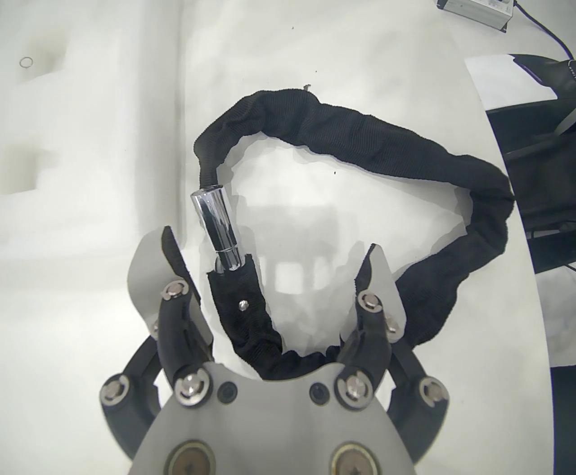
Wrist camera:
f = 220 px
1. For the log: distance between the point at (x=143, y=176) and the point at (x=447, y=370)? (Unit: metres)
Approximately 0.227 m.
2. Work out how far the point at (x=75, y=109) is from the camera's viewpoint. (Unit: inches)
Approximately 5.2 in.
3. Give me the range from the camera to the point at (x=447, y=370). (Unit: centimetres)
Approximately 13.4 cm.
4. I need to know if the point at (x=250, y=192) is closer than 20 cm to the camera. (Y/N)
Y.
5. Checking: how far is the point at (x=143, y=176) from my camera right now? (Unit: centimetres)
Approximately 12.2 cm.
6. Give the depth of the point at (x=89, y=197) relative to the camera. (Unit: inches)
Approximately 4.9 in.
